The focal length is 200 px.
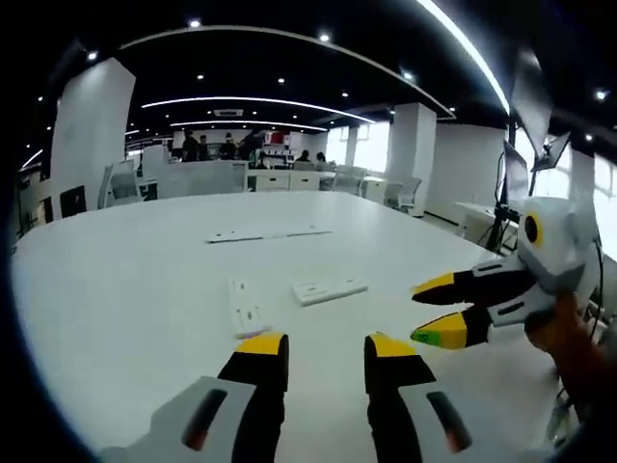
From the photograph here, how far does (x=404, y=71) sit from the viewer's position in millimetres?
2351

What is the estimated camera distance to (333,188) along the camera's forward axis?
8.544ft

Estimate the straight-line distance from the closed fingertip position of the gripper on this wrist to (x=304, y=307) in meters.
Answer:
0.117

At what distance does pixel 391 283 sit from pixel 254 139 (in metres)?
5.789

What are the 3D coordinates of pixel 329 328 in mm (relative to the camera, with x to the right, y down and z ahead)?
(8, 97, 205)

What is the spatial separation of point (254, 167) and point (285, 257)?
5542 mm

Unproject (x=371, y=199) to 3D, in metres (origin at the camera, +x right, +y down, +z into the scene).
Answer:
(0.741, -0.579, 2.957)

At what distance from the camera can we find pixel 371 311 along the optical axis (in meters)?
0.237

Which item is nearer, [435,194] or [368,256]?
[368,256]

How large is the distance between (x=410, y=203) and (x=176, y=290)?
3.746 meters

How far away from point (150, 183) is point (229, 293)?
7.093ft

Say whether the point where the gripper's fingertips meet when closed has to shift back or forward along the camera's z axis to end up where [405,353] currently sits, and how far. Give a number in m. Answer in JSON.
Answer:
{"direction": "back", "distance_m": 0.049}

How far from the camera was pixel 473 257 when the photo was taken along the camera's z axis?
43.0 cm

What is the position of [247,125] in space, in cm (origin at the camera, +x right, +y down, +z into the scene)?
(-227.4, -340.8, 524.5)

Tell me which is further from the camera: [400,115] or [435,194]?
[435,194]

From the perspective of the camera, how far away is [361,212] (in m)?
0.726

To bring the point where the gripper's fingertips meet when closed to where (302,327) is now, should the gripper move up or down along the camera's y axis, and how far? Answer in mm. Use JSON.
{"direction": "down", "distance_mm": 45}

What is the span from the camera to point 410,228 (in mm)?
613

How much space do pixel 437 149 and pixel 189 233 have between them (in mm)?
5727

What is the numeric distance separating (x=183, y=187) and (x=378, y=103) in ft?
16.138

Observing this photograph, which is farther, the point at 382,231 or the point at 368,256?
the point at 382,231

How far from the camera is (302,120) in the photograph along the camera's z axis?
556.8cm

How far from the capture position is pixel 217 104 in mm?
4096

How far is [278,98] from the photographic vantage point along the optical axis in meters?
4.023

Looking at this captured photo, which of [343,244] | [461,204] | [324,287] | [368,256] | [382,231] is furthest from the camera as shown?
[461,204]

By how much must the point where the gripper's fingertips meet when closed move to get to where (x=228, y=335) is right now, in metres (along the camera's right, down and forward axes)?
(-0.093, 0.048, 0.050)

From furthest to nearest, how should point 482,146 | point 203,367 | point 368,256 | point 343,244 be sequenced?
point 482,146 > point 343,244 > point 368,256 > point 203,367
